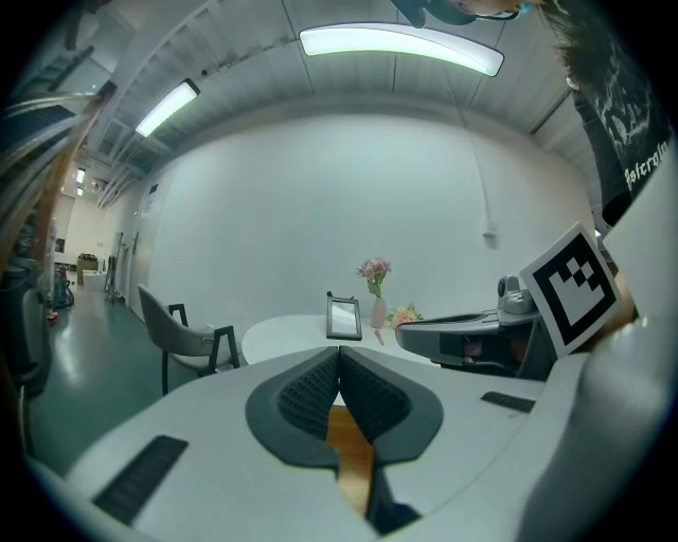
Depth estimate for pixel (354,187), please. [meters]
It's roughly 0.912 meters from the lens.

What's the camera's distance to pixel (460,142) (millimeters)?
Looks like 818 millimeters.

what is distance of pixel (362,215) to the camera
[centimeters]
Close to 89.0 centimeters.

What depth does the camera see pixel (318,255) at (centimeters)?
Depth: 91.0 centimeters.

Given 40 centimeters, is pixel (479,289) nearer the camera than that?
no

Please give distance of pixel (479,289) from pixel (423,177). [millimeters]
I get 753 millimeters.

